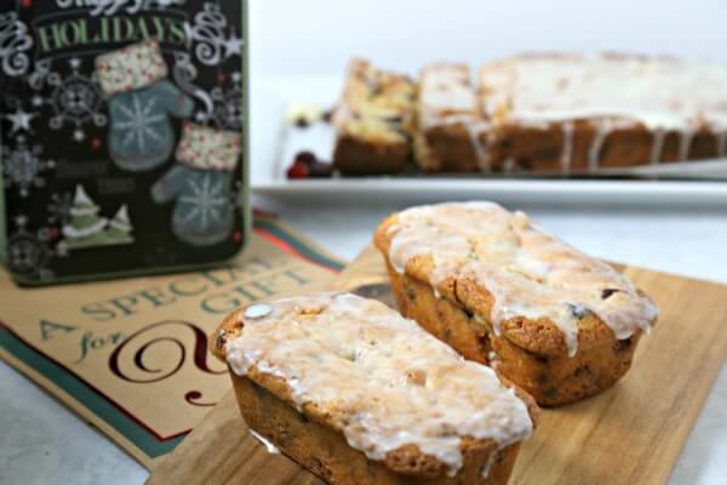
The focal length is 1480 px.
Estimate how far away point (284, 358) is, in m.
0.584
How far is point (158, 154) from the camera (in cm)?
73.9
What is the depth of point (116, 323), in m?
0.712
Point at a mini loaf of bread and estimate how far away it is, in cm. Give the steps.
Position in the image: (515, 297)
Opposite edges: (377, 229), (631, 358)
Size in the image = sqrt((631 - 377)^2 + (358 - 229)^2) = 285 px
True size ≈ 12.5 cm
Depth = focal length * true size / size in the image = 1480 * 12.5 / 285 = 64.9 cm
